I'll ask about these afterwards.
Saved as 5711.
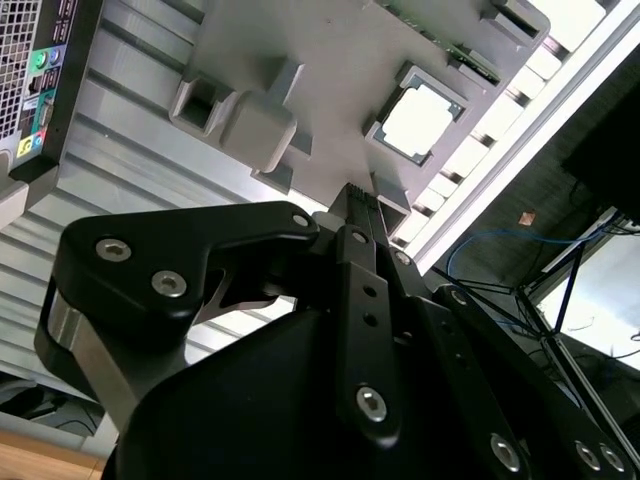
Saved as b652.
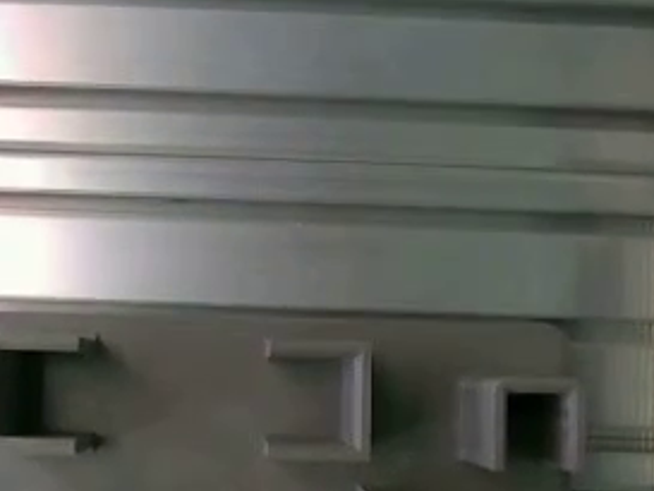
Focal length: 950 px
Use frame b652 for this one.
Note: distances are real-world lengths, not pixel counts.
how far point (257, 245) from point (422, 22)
About 10.4 centimeters.

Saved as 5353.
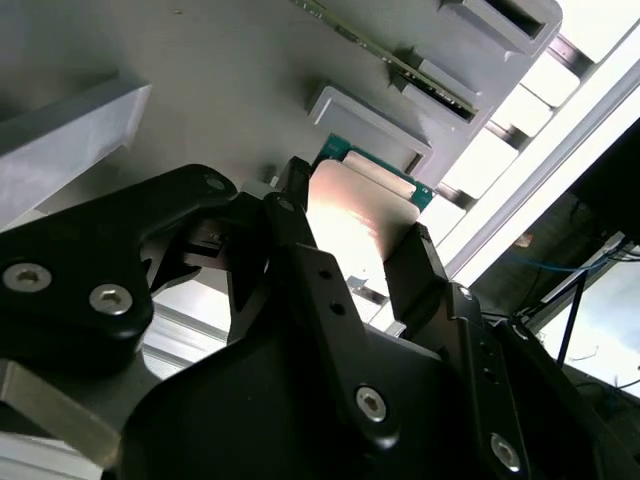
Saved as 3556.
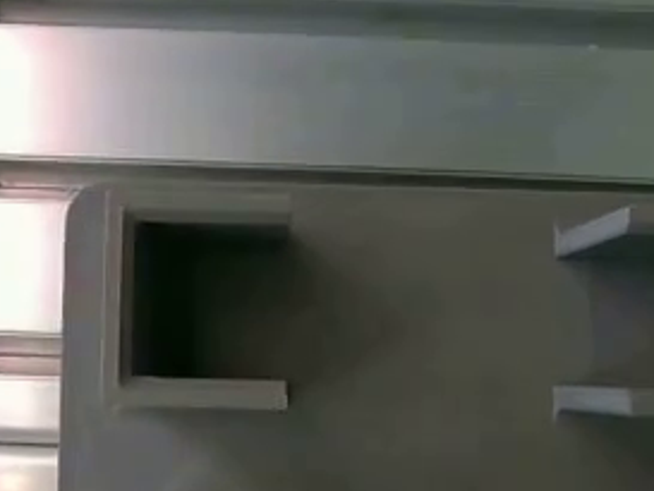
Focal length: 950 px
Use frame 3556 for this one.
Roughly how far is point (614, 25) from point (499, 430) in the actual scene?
My estimate is 9.7 centimeters.

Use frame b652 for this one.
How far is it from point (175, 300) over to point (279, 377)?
It comes to 4.7 centimeters.

